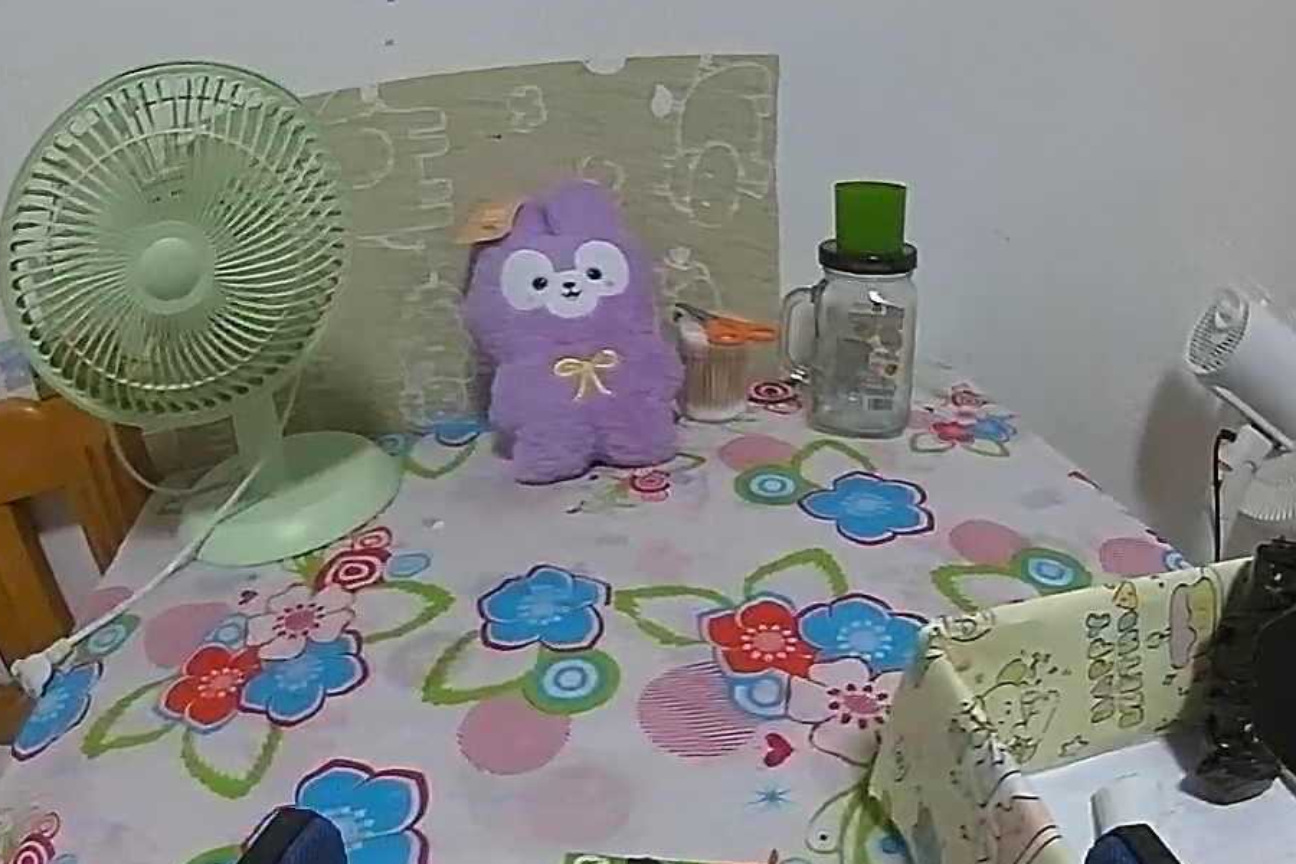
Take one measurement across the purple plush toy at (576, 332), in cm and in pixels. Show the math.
Real size ≈ 12.2 cm
Endpoints: (486, 356), (654, 312)
Apparent size = √((654 − 486)² + (356 − 312)²) = 174 px
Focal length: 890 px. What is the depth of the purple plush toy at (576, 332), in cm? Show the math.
Depth = focal length × real size ÷ apparent size = 890 × 12.2 ÷ 174 = 62.4 cm
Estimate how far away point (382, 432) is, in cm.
70.4
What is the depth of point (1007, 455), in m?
0.625
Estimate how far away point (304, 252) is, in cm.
43.3
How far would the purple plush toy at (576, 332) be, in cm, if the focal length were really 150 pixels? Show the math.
Depth = focal length × real size ÷ apparent size = 150 × 12.2 ÷ 174 = 10.5 cm
